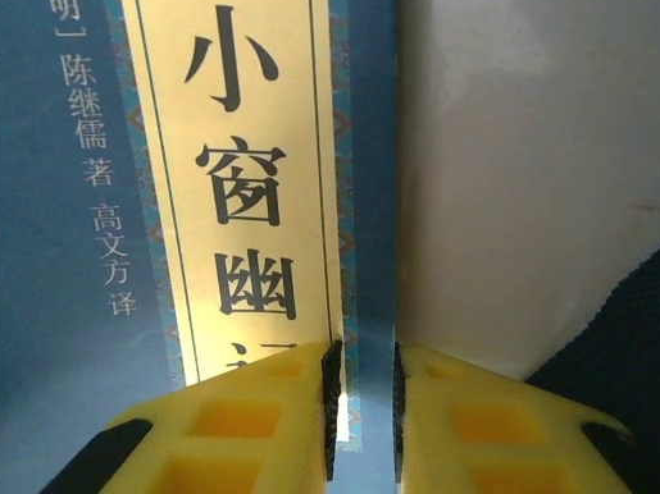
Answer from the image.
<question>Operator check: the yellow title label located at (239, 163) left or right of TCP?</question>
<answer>left</answer>
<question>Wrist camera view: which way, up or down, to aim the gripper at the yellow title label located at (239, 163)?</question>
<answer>up</answer>
